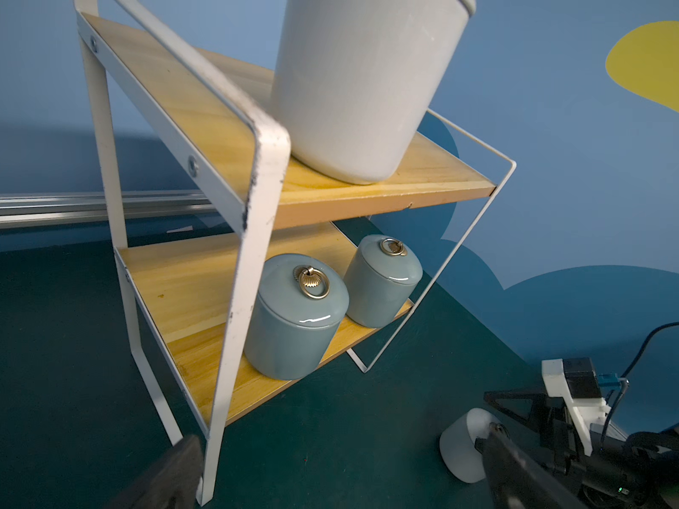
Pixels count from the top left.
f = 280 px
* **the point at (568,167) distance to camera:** 0.616 metres
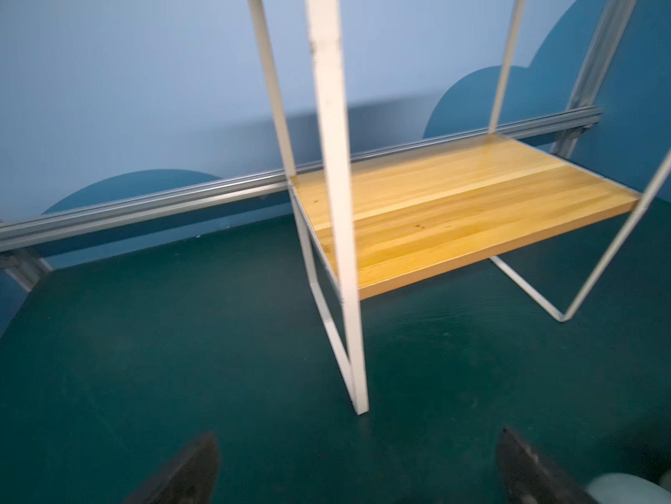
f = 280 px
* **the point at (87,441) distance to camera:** 0.290 metres
